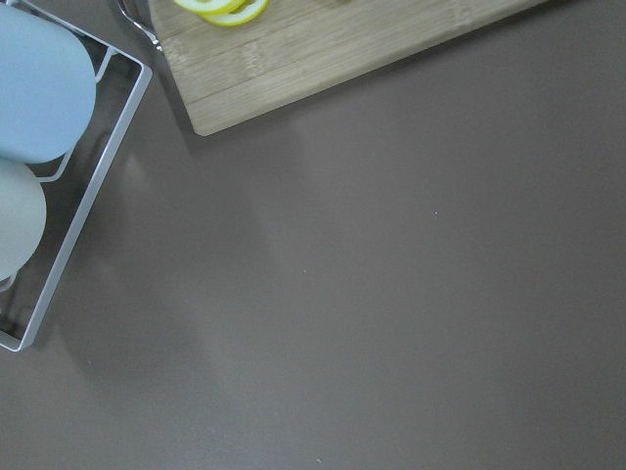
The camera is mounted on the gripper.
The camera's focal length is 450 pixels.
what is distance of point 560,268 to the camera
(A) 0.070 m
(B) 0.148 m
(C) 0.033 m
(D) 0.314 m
(D)
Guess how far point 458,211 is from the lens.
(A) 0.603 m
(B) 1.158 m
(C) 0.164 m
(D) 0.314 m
(D)
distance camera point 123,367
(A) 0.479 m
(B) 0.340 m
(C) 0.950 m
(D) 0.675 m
(B)
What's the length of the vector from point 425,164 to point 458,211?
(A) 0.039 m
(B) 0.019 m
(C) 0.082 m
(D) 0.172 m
(A)
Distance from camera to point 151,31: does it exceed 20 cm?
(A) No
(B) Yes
(B)
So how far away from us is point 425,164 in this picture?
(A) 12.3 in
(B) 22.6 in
(A)
